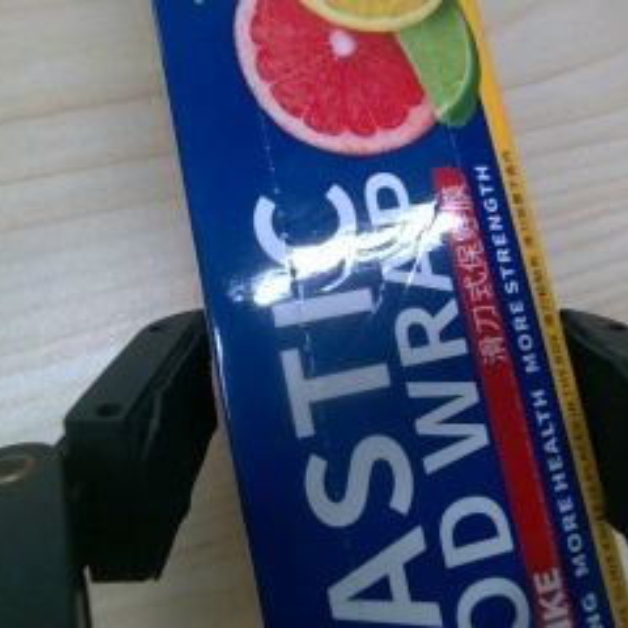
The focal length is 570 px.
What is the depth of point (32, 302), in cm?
11.6
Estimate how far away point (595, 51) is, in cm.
15.8
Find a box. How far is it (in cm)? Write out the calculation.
Pixel: (422, 490)
Edge pixels: (212, 347), (548, 283)
Apparent span = sqrt((548 - 212)^2 + (347 - 283)^2) = 342 px
Real span ≈ 4.5 cm
Depth = focal length * real span / apparent span = 570 * 4.5 / 342 = 7.5 cm
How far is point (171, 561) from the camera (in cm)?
11.4
